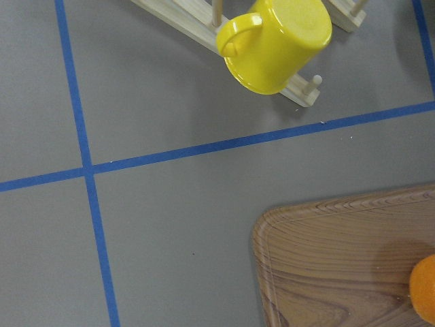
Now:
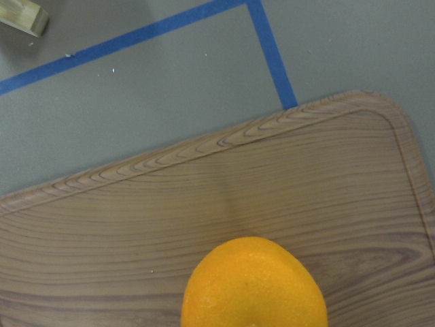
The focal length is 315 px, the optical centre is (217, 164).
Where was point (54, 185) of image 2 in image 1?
[317, 206]
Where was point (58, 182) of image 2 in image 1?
[320, 205]
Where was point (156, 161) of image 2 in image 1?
[386, 201]
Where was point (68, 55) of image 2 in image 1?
[322, 122]
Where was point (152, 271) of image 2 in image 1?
[378, 267]
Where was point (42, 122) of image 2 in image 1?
[301, 163]
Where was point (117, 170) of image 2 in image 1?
[360, 203]
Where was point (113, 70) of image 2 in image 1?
[351, 137]
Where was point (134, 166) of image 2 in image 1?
[372, 202]
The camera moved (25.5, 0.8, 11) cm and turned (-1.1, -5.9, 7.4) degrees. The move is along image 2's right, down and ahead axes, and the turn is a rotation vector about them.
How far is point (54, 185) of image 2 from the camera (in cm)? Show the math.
In image 1: (317, 206)
Lens distortion: small
Corrected for the turn = (317, 206) rotated by (1.1, 5.9, -7.4) degrees = (358, 186)
Disparity in x = 358 - 54 = 304 px
Pixels from centre = 358 - 217 = 141 px
Depth = (focal length × move right - pixels from centre × move ahead) / disparity = (315 × 25.5 - 141 × 11) / 304 = (8032.5 - 1551) / 304 = 6481.5 / 304 = 21.3 cm
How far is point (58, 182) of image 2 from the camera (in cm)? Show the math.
In image 1: (320, 205)
Lens distortion: small
Corrected for the turn = (320, 205) rotated by (1.1, 5.9, -7.4) degrees = (361, 184)
Disparity in x = 361 - 58 = 303 px
Pixels from centre = 361 - 217 = 144 px
Depth = (focal length × move right - pixels from centre × move ahead) / disparity = (315 × 25.5 - 144 × 11) / 303 = (8032.5 - 1584) / 303 = 6448.5 / 303 = 21.3 cm
